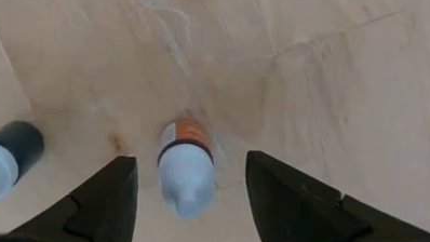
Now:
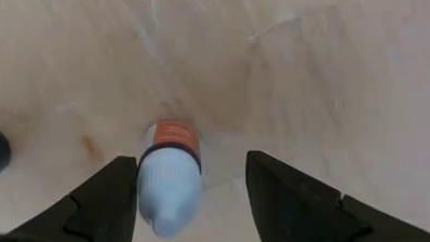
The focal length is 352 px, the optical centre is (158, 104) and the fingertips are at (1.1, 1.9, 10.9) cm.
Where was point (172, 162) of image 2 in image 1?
[190, 156]
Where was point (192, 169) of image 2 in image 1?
[207, 163]
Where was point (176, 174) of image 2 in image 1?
[193, 166]
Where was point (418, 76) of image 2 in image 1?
[410, 98]
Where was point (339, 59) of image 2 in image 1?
[344, 80]
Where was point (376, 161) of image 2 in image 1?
[371, 170]
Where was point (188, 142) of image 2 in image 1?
[203, 140]
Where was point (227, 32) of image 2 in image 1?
[249, 50]
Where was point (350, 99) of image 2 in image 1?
[351, 115]
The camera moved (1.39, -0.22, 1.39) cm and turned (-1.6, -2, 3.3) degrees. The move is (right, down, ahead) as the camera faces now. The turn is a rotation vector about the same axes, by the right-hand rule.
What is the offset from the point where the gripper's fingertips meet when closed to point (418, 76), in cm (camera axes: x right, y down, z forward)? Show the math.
Match in image 1: (410, 98)
Lens distortion: small
Without the rotation = (410, 98) rotated by (1.6, 2, -3.3) degrees = (428, 73)
Disparity in x = 428 - 418 = 10 px
Pixels from centre = 428 - 158 = 270 px
Depth = (focal length × move right - pixels from centre × move ahead) / disparity = (352 × 1.39 - 270 × 1.39) / 10 = (489.28 - 375.3) / 10 = 113.98 / 10 = 11.4 cm
Right of the camera = (x - centre x) × depth / focal length = (418 - 158) × 11.4 / 352 = 8.4 cm
Down from the camera = (y - centre y) × depth / focal length = (76 - 104) × 11.4 / 352 = -0.9 cm
Offset = (right, down, depth) - fingertips = (8.4, -0.9, 11.4) - (1.1, 1.9, 10.9) = (7.3, -2.8, 0.5) cm
Would closing now pinch that exact spot? no
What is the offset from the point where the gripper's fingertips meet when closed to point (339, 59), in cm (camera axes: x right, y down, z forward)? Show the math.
Match in image 1: (344, 80)
Lens distortion: small
Without the rotation = (344, 80) rotated by (1.6, 2, -3.3) degrees = (359, 58)
Disparity in x = 359 - 339 = 20 px
Pixels from centre = 359 - 158 = 201 px
Depth = (focal length × move right - pixels from centre × move ahead) / disparity = (352 × 1.39 - 201 × 1.39) / 20 = (489.28 - 279.39) / 20 = 209.89 / 20 = 10.5 cm
Right of the camera = (x - centre x) × depth / focal length = (339 - 158) × 10.5 / 352 = 5.4 cm
Down from the camera = (y - centre y) × depth / focal length = (59 - 104) × 10.5 / 352 = -1.3 cm
Offset = (right, down, depth) - fingertips = (5.4, -1.3, 10.5) - (1.1, 1.9, 10.9) = (4.3, -3.2, -0.4) cm
Would closing now pinch that exact spot? no
